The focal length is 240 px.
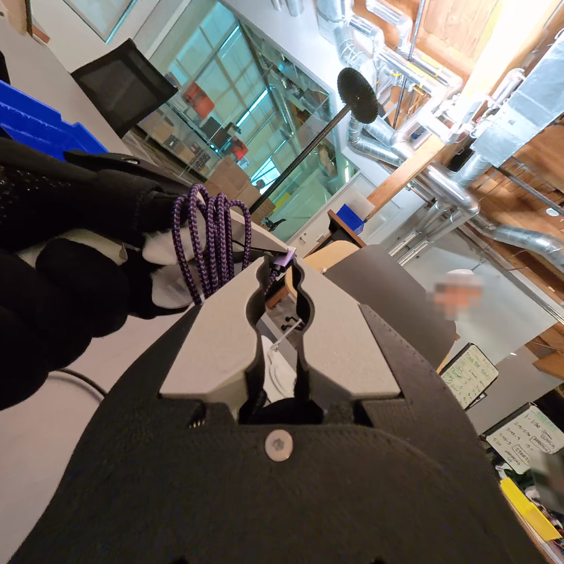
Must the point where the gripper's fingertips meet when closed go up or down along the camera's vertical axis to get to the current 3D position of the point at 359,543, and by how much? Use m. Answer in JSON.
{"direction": "down", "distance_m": 0.056}

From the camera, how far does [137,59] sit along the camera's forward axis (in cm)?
127.5

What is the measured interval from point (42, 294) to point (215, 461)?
9.5 centimetres

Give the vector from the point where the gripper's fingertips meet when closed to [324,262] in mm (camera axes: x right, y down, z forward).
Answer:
(95, -29, 375)

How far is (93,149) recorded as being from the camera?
40.3cm

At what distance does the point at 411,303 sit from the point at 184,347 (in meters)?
0.586

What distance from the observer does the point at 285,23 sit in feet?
10.377

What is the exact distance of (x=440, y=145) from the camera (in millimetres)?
2537

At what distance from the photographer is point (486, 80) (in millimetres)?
1950

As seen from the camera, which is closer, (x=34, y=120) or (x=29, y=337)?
(x=29, y=337)

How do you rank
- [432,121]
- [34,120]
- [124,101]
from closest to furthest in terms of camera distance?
1. [34,120]
2. [124,101]
3. [432,121]

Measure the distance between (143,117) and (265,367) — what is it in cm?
142.4

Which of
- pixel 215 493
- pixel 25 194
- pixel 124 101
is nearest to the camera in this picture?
pixel 215 493

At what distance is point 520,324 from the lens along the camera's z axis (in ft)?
12.309

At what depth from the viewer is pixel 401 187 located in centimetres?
268.4

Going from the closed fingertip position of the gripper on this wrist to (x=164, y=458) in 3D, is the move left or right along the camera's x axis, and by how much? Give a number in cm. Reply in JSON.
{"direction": "left", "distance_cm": 2.4}

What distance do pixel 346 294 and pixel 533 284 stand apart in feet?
16.836

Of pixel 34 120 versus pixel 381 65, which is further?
pixel 381 65

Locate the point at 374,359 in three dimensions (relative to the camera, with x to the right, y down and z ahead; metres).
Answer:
(0.028, 0.024, 0.072)

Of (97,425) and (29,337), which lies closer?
(97,425)

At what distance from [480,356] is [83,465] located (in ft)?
6.010

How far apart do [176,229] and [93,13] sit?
18.484 ft

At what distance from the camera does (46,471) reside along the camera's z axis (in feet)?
0.550

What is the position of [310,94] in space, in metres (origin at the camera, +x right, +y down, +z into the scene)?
(0.523, -3.423, 4.319)

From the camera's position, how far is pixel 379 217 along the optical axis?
158.87 inches

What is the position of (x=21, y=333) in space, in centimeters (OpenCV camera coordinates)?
(-9.4, 1.8, 8.5)

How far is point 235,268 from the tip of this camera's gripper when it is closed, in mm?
31
